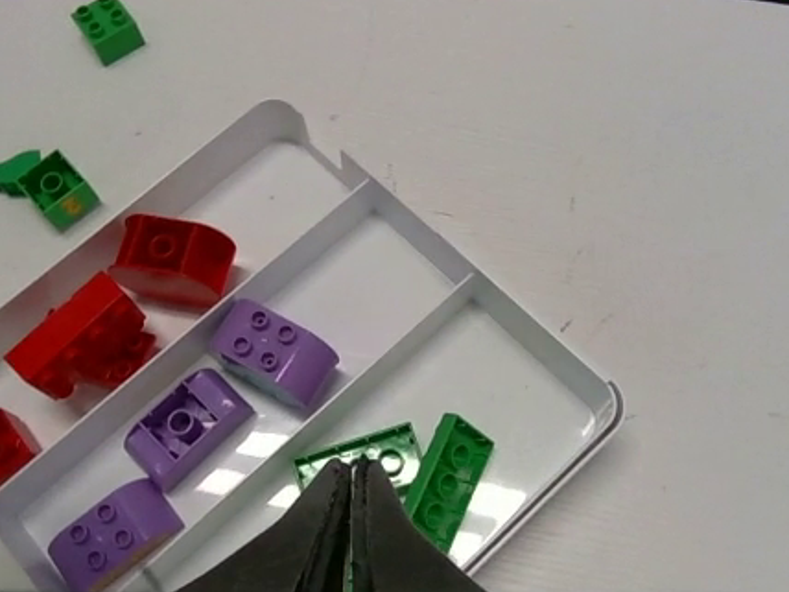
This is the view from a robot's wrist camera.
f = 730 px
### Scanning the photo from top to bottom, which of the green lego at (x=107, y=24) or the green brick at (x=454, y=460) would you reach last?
the green brick

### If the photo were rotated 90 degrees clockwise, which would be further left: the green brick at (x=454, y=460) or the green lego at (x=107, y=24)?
the green brick

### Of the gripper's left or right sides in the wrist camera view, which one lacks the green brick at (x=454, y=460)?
left

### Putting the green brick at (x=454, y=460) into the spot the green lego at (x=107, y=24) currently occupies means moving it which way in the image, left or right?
left

